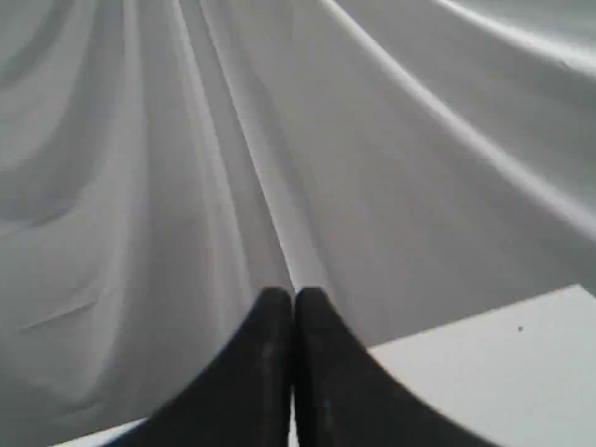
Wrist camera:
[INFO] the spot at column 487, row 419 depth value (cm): 49.8
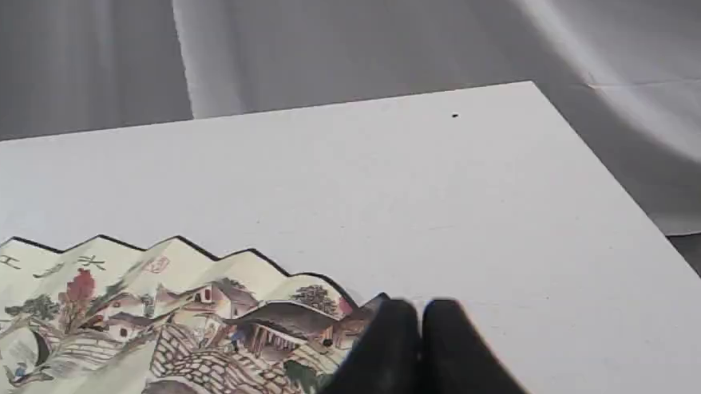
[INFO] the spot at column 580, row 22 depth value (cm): 108.8
